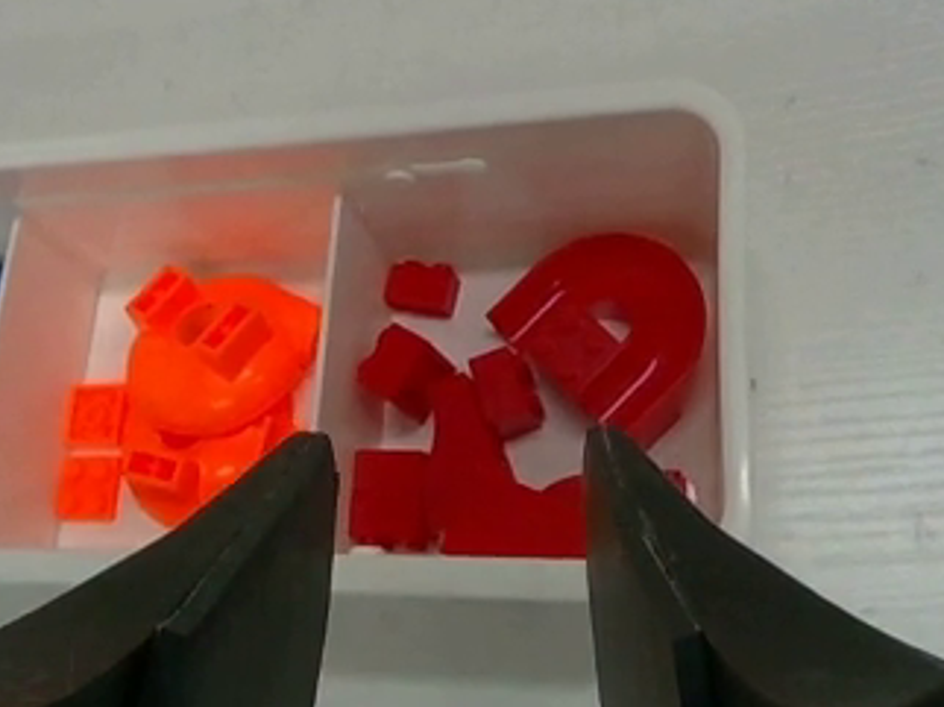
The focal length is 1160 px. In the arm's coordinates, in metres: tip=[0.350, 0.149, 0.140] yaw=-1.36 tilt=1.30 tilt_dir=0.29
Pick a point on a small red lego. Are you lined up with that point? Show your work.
Small red lego: pixel (406, 368)
Where the gripper would land if it went straight down: (631, 602)
Gap right in the picture ≈ -0.042 m
Gap up in the picture ≈ 0.049 m
Picture right, in the arm's axes = (cos(yaw), sin(yaw)) = (cos(-1.36), sin(-1.36)) = (0.209, -0.978)
Picture up, in the arm's axes = (-sin(yaw), cos(yaw)) = (0.978, 0.209)
Move = gap right × picture right + gap up × picture up = -0.042 × (0.209, -0.978) + 0.049 × (0.978, 0.209) = (0.039, 0.051) m
Goal = tip + move = (0.350, 0.149) + (0.039, 0.051) = (0.389, 0.200) m
Length of the move = √(0.039² + 0.051²) = 0.064 m
Lined up (within 0.02 m)? 0.064 ≥ 0.02, so no
